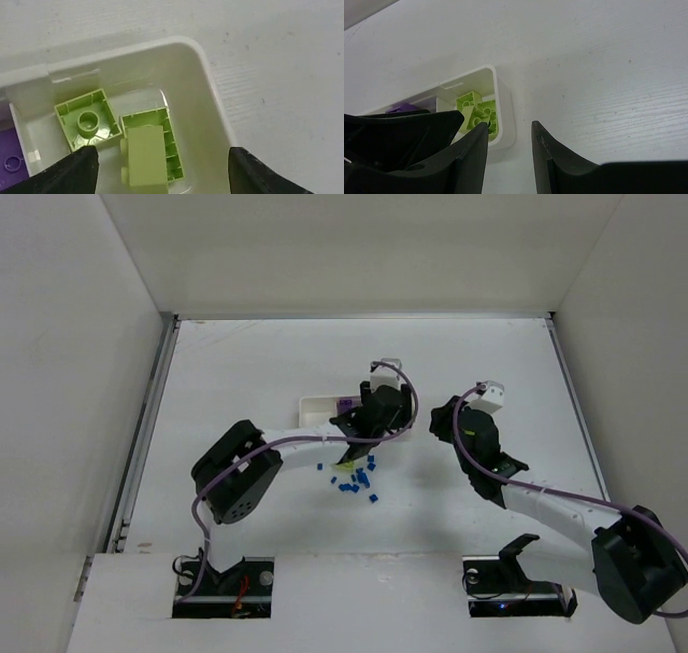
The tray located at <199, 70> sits 20.2 cm from the camera.
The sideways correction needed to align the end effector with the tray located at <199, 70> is 1.6 cm right.
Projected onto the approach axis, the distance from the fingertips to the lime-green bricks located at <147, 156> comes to 2.2 cm.
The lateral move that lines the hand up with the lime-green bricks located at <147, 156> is 1.2 cm left.
